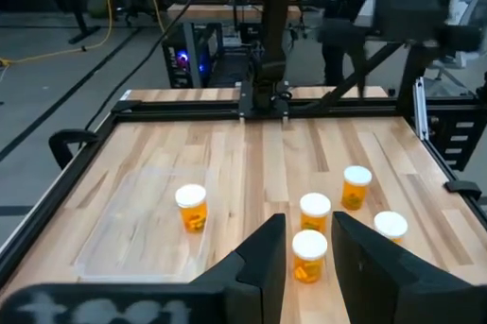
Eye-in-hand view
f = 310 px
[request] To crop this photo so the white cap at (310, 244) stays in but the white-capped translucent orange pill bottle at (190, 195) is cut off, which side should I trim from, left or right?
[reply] left
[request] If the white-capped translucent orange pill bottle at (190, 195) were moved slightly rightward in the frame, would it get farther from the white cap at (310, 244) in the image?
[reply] no
